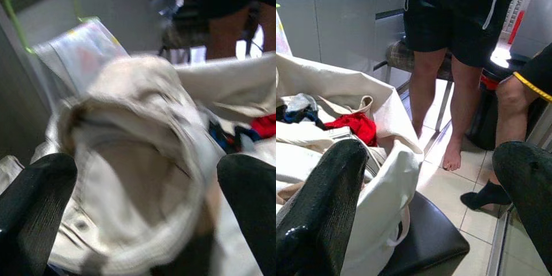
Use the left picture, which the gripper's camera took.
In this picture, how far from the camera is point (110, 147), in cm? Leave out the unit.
17.6
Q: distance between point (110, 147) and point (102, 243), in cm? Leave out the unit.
6.6
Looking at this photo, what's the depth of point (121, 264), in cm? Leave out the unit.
13.1
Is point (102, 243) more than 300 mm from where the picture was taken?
No
